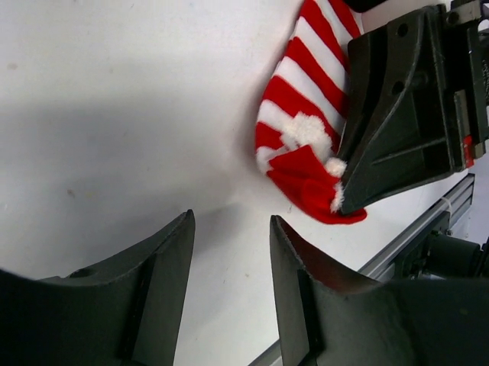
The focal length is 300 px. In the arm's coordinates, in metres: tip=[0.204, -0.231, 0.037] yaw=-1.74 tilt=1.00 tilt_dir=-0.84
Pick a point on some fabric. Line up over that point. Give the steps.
Fabric: at (302, 112)
Where the gripper would land: (197, 209)
Gap right in the image ~ 0.064 m
Gap up in the image ~ 0.057 m
Image right, in the arm's axes = (cos(yaw), sin(yaw)) = (cos(-1.74), sin(-1.74)) = (-0.168, -0.986)
Image up, in the arm's axes = (-sin(yaw), cos(yaw)) = (0.986, -0.168)
Move = gap right * image right + gap up * image up = 0.064 * (-0.168, -0.986) + 0.057 * (0.986, -0.168) = (0.045, -0.073) m
Target = tip + move = (0.204, -0.231) + (0.045, -0.073) = (0.249, -0.304) m
Distance to move = sqrt(0.045**2 + (-0.073)**2) = 0.086 m
Lined up already (within 0.02 m)? 0.086 >= 0.02, so no
